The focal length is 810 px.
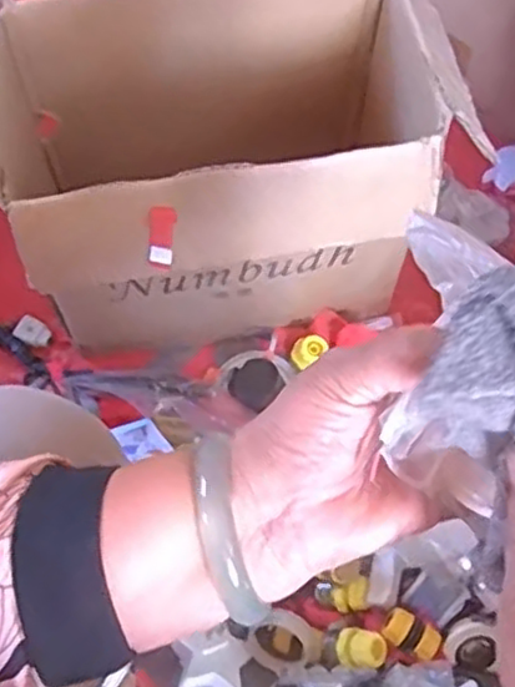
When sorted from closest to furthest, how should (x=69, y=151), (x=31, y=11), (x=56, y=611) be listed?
(x=56, y=611) < (x=31, y=11) < (x=69, y=151)

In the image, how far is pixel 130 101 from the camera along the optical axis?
83.2 centimetres

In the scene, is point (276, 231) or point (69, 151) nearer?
point (276, 231)

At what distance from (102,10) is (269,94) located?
21.4 centimetres

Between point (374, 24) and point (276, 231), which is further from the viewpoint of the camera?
point (374, 24)

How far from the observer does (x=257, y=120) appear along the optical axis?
0.90 metres

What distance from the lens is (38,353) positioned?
35.39 inches

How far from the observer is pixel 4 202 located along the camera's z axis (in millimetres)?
626

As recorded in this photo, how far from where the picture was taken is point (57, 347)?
0.91m

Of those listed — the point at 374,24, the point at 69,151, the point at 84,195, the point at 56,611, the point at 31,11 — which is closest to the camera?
the point at 56,611

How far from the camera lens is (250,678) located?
754 millimetres

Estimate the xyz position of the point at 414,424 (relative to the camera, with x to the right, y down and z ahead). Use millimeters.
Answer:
(59, 30, 301)

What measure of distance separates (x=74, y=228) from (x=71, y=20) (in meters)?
0.20

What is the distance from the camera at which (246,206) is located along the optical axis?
2.156 feet

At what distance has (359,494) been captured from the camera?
0.31 meters

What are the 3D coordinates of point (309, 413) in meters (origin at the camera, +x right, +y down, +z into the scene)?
(0.019, 0.026, 0.296)

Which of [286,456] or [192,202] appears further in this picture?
[192,202]

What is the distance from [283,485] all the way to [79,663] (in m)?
0.11

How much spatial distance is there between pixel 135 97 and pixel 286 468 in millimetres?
622

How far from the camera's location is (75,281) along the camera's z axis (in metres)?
0.70

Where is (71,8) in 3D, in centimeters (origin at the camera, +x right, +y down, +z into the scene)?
(-16.1, -29.0, 70.7)

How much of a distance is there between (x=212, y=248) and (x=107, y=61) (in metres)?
0.23

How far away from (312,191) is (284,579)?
16.18 inches
